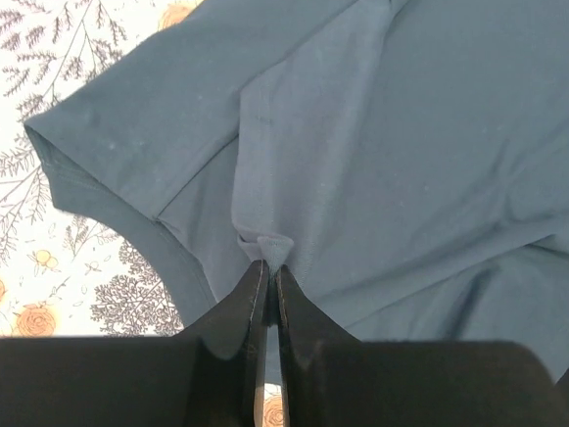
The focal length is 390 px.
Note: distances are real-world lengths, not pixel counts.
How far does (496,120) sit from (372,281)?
0.159 metres

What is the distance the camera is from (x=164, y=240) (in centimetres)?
28.2

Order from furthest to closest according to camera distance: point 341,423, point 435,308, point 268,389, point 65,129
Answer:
point 435,308 → point 65,129 → point 268,389 → point 341,423

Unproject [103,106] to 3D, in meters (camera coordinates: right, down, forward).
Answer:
(-0.127, -0.075, 0.266)

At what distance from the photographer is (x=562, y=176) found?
0.317 meters

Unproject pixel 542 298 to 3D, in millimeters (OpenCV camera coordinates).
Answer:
(217, 72, 325)

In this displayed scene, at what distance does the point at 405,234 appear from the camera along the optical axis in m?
0.305

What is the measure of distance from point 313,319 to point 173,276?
0.714ft

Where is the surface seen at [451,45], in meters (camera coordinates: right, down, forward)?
(0.127, -0.127, 0.295)

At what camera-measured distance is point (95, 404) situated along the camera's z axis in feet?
0.096

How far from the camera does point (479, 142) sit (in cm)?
30.6

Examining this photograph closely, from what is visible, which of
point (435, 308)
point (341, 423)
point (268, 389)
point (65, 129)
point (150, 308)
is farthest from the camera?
point (435, 308)

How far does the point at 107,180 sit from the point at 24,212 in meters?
0.064

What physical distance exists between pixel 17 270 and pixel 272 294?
0.253m

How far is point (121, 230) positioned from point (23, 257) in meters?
0.074

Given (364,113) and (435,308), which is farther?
(435,308)

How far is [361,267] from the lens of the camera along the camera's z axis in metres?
0.303

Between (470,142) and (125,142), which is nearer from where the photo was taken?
(125,142)

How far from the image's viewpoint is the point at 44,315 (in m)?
0.276

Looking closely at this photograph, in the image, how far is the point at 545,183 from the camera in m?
0.316

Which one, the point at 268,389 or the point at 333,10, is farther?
the point at 333,10

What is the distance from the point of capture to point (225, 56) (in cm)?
26.7

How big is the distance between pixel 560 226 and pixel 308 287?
0.203 m
